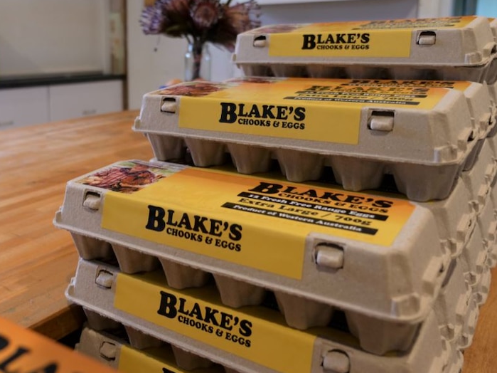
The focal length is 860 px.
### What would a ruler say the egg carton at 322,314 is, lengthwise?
about 30.2 cm

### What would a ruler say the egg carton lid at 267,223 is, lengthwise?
about 27.2 cm

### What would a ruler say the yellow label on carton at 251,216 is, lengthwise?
about 21.6 cm

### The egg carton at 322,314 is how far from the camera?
about 59.7 cm

